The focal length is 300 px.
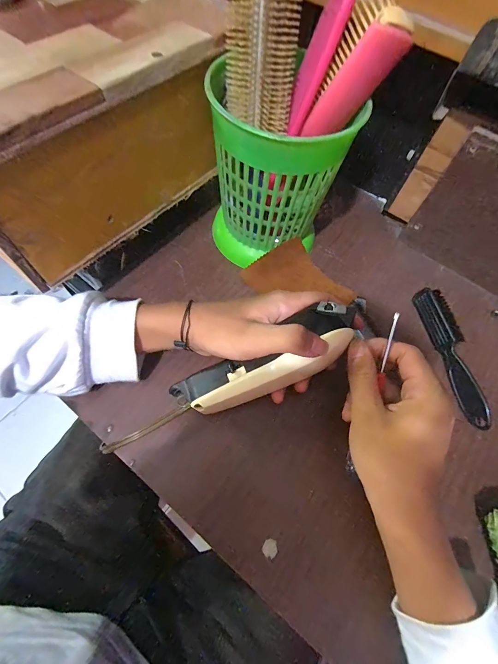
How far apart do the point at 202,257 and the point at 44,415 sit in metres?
1.078

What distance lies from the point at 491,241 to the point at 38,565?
0.621 meters

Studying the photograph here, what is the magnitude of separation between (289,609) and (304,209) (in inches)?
12.28

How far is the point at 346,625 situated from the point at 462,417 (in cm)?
19.1

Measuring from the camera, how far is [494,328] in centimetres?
32.2

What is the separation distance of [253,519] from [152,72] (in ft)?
1.086

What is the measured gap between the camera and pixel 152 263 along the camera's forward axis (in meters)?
0.325

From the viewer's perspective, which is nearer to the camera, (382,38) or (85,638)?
(382,38)

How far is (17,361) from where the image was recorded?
0.730ft

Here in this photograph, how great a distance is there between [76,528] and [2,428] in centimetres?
86.7

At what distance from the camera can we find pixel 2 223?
18.7cm

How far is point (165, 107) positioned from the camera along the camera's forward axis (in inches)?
9.08

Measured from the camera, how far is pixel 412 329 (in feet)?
1.046

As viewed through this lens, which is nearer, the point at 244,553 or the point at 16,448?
the point at 244,553

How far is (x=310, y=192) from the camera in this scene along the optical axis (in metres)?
0.254

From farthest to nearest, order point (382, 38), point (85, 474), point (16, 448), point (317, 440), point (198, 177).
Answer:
1. point (16, 448)
2. point (85, 474)
3. point (198, 177)
4. point (317, 440)
5. point (382, 38)

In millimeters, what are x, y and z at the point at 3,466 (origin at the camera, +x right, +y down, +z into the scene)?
(-827, 453, 1017)

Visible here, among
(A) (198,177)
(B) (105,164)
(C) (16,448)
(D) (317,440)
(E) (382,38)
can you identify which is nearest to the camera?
(E) (382,38)

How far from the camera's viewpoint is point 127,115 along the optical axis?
8.32 inches

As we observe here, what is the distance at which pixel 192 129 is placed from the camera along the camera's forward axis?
0.262 metres

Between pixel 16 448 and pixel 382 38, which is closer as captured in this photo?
pixel 382 38

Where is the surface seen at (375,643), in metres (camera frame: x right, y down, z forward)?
(0.087, 0.215, 0.208)

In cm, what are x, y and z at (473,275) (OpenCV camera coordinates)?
(25.5, -6.5, 34.2)
